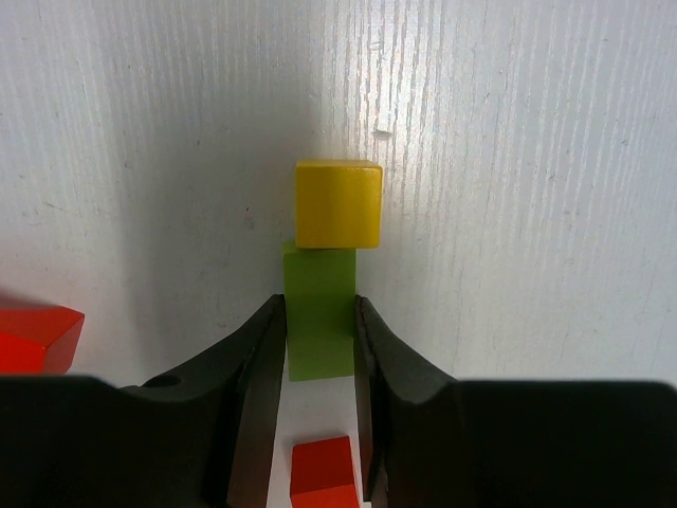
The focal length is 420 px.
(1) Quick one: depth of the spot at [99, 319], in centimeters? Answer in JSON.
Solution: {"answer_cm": 15.3}
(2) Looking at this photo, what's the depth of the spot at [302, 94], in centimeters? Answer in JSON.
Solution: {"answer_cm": 13.3}
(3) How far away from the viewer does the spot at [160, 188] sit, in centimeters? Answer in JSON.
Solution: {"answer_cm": 13.9}
